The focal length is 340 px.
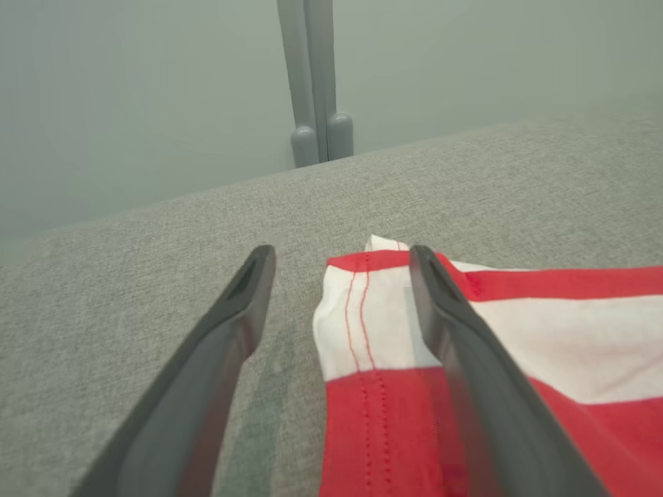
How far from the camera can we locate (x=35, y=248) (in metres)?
0.183

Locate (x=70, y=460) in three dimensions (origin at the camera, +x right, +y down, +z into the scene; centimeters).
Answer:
(-8.3, 6.7, 10.4)

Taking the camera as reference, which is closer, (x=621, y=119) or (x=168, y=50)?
(x=621, y=119)

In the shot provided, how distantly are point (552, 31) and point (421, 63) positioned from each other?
24.1 cm

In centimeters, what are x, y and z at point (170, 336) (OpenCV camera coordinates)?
(-6.3, 3.5, 13.4)

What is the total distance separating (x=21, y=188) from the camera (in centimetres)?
43.4

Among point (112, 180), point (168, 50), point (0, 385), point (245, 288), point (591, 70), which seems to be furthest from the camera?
point (591, 70)

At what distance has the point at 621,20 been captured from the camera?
554 millimetres

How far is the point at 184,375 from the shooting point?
66 mm

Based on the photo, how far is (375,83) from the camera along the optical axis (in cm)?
50.6

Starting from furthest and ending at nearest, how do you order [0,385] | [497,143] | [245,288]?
[497,143] → [0,385] → [245,288]

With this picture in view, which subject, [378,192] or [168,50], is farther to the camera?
[168,50]

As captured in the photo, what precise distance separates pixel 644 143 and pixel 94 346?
0.339m

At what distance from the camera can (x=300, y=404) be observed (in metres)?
0.113

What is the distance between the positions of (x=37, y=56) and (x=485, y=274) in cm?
49.0

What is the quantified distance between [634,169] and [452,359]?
21.0cm

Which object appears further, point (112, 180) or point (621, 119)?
point (112, 180)

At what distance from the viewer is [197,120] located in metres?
0.452

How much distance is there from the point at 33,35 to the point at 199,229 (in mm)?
357

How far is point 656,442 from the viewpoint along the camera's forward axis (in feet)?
0.306

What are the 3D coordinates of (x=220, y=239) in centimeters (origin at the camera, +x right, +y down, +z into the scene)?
(-5.7, -0.5, 17.4)

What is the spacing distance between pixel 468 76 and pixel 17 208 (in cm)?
70.5

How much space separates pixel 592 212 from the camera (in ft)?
0.558
